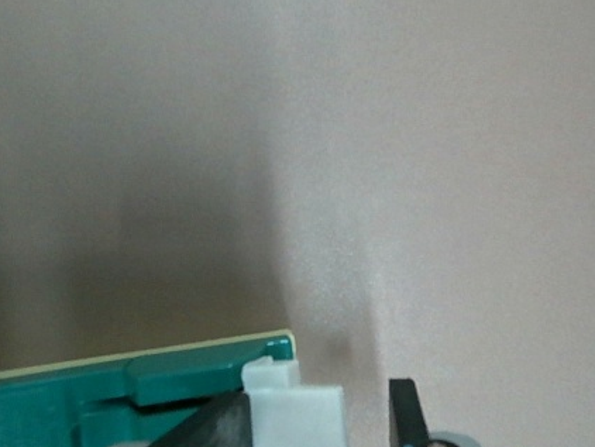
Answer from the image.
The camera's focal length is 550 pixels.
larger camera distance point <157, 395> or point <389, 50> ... point <389, 50>
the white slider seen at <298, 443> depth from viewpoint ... 15.3 centimeters
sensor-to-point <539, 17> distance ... 22.4 centimeters
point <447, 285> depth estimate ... 21.2 centimeters
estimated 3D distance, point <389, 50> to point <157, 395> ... 15.4 centimeters
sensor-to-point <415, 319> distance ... 21.0 centimeters
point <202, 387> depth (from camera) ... 15.9 centimeters
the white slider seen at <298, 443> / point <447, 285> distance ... 9.1 centimeters
